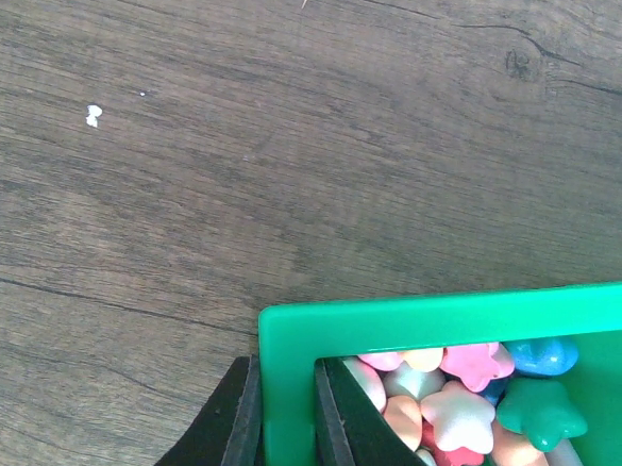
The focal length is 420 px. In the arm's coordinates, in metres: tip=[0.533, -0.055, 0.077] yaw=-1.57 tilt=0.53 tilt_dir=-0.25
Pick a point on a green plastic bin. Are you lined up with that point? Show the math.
Green plastic bin: at (304, 333)
Going straight down, the gripper lands at: (288, 380)
Error right in the picture ≈ 0.002 m
Error up in the picture ≈ 0.012 m
Picture right, in the arm's axes = (cos(yaw), sin(yaw)) = (cos(-1.57), sin(-1.57)) = (0.001, -1.000)
Picture up, in the arm's axes = (-sin(yaw), cos(yaw)) = (1.000, 0.001)
Move = error right × picture right + error up × picture up = 0.002 × (0.001, -1.000) + 0.012 × (1.000, 0.001) = (0.012, -0.002) m
Target = tip + move = (0.533, -0.055) + (0.012, -0.002) = (0.545, -0.057) m
Length of the move = √(0.012² + (-0.002)²) = 0.012 m
Lined up (within 0.02 m)? 0.012 < 0.02, so yes
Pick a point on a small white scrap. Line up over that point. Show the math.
Small white scrap: at (94, 110)
Going straight down, the gripper lands at: (288, 380)
Error right in the picture ≈ -0.064 m
Error up in the picture ≈ 0.084 m
Picture right, in the arm's axes = (cos(yaw), sin(yaw)) = (cos(-1.57), sin(-1.57)) = (0.001, -1.000)
Picture up, in the arm's axes = (-sin(yaw), cos(yaw)) = (1.000, 0.001)
Move = error right × picture right + error up × picture up = -0.064 × (0.001, -1.000) + 0.084 × (1.000, 0.001) = (0.084, 0.064) m
Target = tip + move = (0.533, -0.055) + (0.084, 0.064) = (0.617, 0.009) m
Length of the move = √(0.084² + 0.064²) = 0.106 m
Already lined up (within 0.02 m)? 0.106 ≥ 0.02, so no
